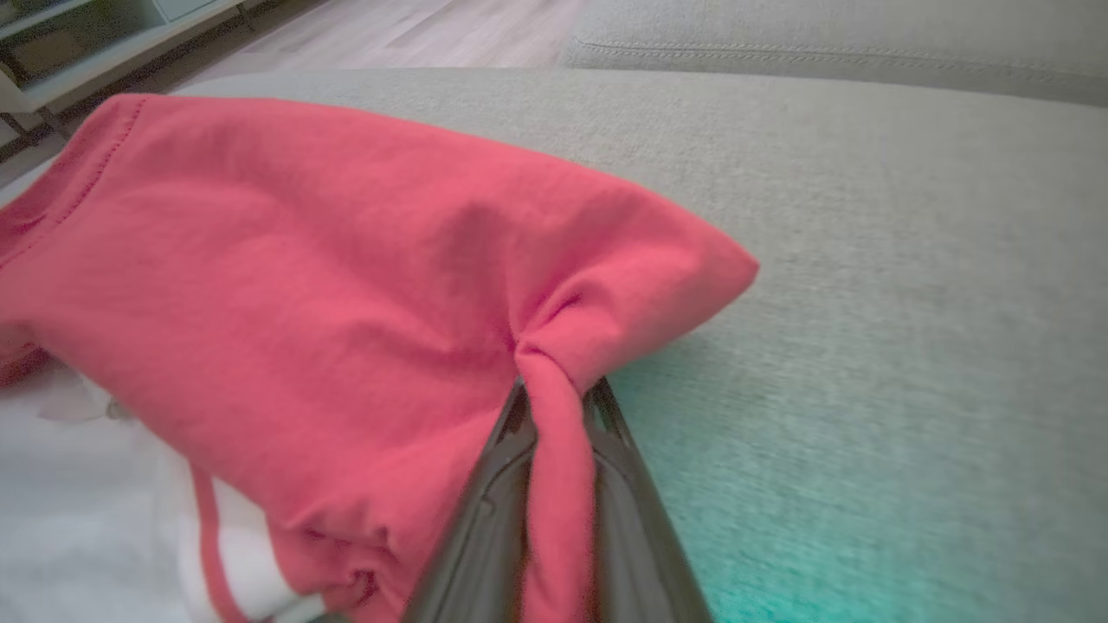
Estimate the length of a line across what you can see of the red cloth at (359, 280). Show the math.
Physical size ~ 9.6 cm
Opposite edges: (250, 497), (436, 128)
Size in pixels = sqrt((436 - 250)**2 + (497 - 128)**2) = 413 px
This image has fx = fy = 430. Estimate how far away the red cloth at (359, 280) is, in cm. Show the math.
Distance from the camera = focal length * physical size / size in pixels = 430 * 9.6 / 413 = 10.0 cm
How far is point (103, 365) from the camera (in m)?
0.10
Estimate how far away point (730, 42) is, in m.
0.35
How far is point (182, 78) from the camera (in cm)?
158.1
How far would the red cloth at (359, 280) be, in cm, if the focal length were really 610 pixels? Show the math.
Distance from the camera = focal length * physical size / size in pixels = 610 * 9.6 / 413 = 14.2 cm
